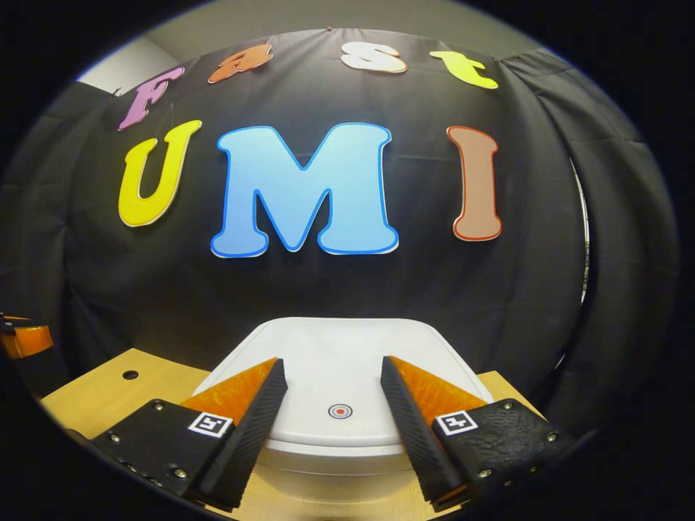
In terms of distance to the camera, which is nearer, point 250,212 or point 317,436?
point 317,436

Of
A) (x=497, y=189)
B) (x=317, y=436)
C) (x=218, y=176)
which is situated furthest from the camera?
(x=497, y=189)

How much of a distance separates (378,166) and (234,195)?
0.268 metres

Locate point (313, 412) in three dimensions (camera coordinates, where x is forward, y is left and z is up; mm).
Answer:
(106, 18, -100)

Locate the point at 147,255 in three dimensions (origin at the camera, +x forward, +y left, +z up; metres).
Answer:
(0.387, 0.464, 0.019)

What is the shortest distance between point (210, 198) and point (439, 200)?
44.3cm

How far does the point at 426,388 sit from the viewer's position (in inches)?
3.94

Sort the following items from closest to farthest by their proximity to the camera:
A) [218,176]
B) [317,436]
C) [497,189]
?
[317,436] < [218,176] < [497,189]

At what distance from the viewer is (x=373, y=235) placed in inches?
15.53

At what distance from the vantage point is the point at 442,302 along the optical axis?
45.3 cm

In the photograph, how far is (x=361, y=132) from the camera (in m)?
0.380

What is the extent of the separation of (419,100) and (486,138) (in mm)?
182

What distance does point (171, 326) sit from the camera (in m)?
0.426

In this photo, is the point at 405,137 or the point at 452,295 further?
the point at 452,295

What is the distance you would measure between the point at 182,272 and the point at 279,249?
0.233 metres

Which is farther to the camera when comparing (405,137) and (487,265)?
(487,265)

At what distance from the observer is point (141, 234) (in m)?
0.378

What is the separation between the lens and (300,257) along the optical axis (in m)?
0.400

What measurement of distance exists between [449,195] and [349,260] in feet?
0.815

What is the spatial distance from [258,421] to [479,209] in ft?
1.679

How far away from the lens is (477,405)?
0.246ft

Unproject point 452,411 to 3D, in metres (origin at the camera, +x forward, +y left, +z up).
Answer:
(0.074, -0.049, -0.075)

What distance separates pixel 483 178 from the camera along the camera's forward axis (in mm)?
407
